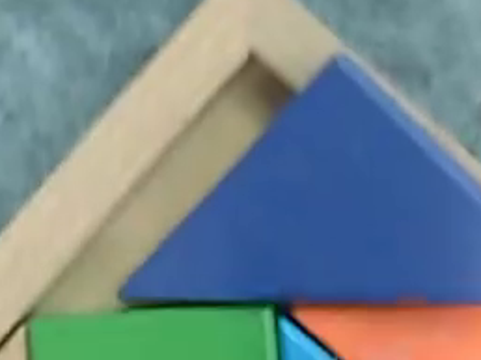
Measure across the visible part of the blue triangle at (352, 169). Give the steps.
Physical span ≈ 3.4 cm
Opposite edges: (352, 64), (352, 301)
Span in pixels = 301 − 64 = 237 px
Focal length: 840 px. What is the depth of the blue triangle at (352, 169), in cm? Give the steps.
Depth = focal length × physical span ÷ span in pixels = 840 × 3.4 ÷ 237 = 12.1 cm
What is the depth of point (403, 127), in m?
0.12
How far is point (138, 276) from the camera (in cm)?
12.1
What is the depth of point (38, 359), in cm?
12.1
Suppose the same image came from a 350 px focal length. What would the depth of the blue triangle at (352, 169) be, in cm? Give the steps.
Depth = focal length × physical span ÷ span in pixels = 350 × 3.4 ÷ 237 = 5.0 cm
